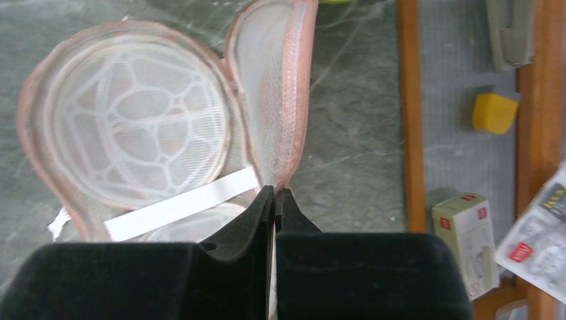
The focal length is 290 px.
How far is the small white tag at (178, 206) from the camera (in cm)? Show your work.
Physical span ≈ 14.2 cm
Opposite edges: (109, 233), (256, 177)
Apparent span = sqrt((256 - 109)^2 + (233 - 177)^2) = 157 px
Depth = focal length * physical span / apparent span = 290 * 14.2 / 157 = 26.2 cm
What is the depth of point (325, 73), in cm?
31.3
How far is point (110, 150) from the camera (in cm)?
25.7
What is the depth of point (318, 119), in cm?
31.6
